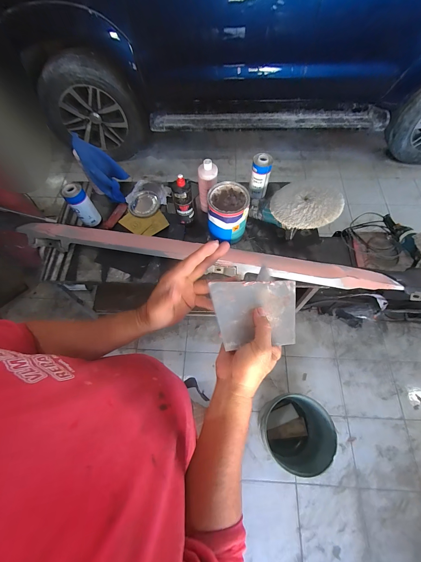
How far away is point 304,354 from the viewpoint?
58.96 inches

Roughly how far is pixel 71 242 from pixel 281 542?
1.717 metres

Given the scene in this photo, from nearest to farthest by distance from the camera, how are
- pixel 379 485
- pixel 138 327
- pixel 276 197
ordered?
pixel 138 327, pixel 276 197, pixel 379 485

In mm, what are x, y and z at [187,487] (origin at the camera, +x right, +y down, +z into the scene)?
(-29, 267, 311)

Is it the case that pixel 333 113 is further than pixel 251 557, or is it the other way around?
pixel 333 113

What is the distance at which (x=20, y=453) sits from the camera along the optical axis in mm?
187

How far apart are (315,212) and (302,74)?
1499 mm

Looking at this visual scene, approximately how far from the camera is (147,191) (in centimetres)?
123.0

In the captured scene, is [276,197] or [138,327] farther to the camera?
[276,197]

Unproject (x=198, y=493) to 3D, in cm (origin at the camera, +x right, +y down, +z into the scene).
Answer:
(-1.5, 26.7, 30.2)

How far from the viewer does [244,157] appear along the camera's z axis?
7.918 feet

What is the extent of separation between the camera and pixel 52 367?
0.286 m

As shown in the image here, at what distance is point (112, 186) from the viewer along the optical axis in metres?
1.136

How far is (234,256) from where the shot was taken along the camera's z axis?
973 millimetres

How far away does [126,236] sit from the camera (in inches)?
41.57

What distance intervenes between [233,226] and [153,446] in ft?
2.648

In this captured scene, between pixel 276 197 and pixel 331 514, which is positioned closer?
pixel 276 197

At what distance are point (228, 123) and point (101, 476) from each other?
2.343 metres

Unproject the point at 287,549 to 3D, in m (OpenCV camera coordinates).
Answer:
(0.361, 1.259, 1.127)

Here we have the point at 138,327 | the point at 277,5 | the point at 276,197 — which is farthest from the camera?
the point at 277,5

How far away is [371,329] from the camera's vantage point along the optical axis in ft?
5.086

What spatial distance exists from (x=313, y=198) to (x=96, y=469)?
94.8 cm

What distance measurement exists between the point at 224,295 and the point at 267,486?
4.501 ft
